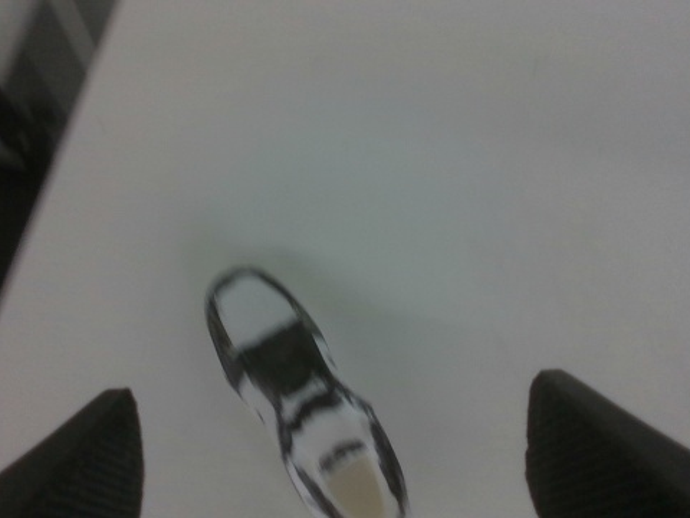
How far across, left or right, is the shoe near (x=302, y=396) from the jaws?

left by 0.5 in

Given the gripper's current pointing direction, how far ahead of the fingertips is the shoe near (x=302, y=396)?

around 5.9 in

